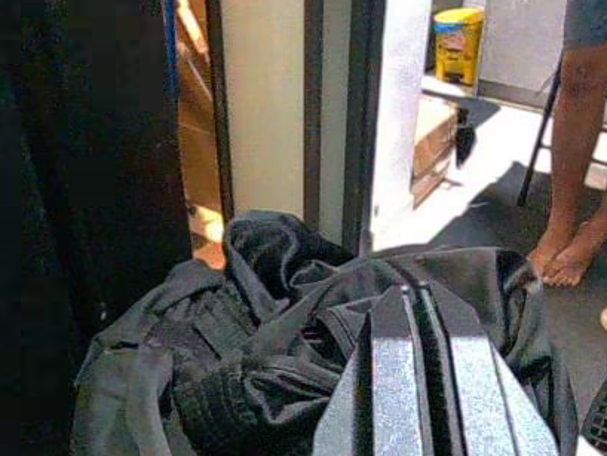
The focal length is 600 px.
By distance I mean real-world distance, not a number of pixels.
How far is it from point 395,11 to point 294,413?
992mm

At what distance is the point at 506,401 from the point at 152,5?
0.42 metres

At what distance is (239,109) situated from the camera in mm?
1241

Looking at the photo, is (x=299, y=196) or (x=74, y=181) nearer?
(x=74, y=181)

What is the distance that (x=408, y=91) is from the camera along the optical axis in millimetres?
1303

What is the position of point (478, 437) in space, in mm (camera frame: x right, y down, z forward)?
(21, 26, 72)

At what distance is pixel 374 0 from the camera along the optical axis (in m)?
1.08

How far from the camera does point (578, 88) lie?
4.107 ft

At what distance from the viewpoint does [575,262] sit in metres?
1.33

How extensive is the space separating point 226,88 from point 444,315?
47.75 inches

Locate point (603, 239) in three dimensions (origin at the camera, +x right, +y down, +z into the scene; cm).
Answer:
(69.1, 2.8, 132.9)

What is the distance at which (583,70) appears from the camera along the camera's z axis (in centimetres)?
122.8

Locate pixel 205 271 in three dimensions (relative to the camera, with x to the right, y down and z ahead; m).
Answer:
(-0.081, 0.036, 0.506)

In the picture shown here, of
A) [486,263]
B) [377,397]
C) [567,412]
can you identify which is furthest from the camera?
[486,263]

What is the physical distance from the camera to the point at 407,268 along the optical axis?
43.0 centimetres

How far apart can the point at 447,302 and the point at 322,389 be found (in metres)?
0.25

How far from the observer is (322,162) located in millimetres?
1193

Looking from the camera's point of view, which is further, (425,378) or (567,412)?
(567,412)

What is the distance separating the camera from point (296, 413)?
1.039ft

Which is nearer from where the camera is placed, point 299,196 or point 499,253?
point 499,253

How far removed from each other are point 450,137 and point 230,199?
0.67 metres

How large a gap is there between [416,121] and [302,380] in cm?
112.9

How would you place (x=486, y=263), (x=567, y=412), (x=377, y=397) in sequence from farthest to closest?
(x=486, y=263), (x=567, y=412), (x=377, y=397)
